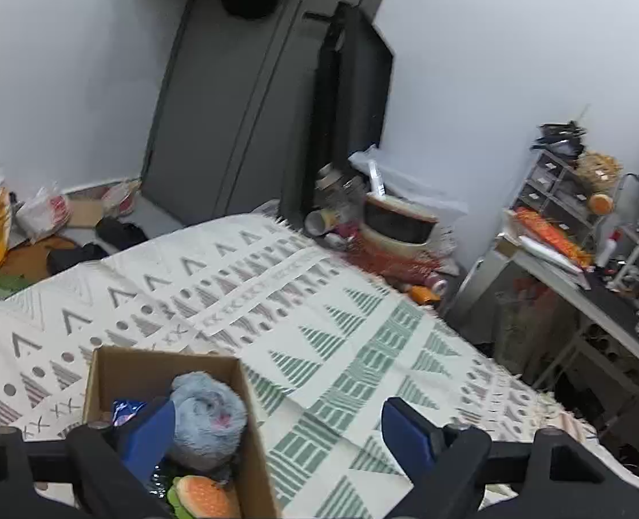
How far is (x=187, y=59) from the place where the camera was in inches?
60.36

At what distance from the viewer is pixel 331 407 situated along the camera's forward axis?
1.742 ft

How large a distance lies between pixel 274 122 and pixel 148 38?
0.628 metres

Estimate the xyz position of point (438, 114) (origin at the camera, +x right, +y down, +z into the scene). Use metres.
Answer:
(0.355, -0.432, 1.179)

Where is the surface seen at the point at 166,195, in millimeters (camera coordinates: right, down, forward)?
(-660, -291, 1766)

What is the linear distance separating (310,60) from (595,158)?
0.924 m

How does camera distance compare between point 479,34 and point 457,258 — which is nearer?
point 479,34

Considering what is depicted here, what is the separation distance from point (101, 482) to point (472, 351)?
0.805m

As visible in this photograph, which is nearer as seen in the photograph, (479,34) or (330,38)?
(479,34)

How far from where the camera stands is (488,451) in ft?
0.279

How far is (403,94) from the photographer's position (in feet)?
3.979

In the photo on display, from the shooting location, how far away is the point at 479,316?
1.230m

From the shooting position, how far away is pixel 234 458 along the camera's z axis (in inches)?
14.85

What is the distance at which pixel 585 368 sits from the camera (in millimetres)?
1127

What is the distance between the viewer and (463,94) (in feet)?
3.692

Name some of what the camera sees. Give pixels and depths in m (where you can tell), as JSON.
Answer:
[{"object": "grey-blue fluffy plush", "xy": [207, 413], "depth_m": 0.358}, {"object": "plush hamburger", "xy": [207, 496], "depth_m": 0.322}, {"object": "patterned bed cover", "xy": [341, 334], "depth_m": 0.685}, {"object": "desk", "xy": [628, 311], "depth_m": 0.779}, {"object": "open cardboard box", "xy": [253, 436], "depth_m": 0.351}, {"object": "shiny dark packet", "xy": [127, 410]}]

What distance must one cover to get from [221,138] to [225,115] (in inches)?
3.62
